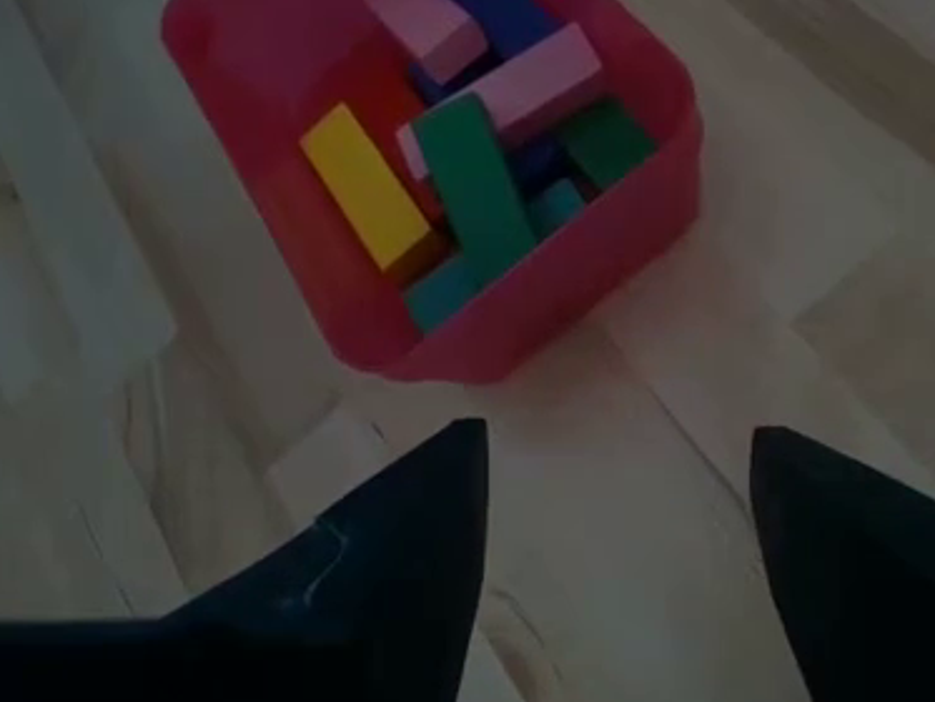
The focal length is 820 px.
Q: Are the gripper and the long yellow block at pixel (389, 224) aligned to within 39 mm?
A: no
Q: Lateral shift needed to align the end effector with the red tub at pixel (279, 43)?
A: left by 122 mm
Q: What is the forward (approach-axis) distance from the jaw tips to the long yellow block at pixel (389, 224)?
A: 196 mm
Q: How much does the wrist need to advance for the fingertips to be even with the red tub?
A: 253 mm
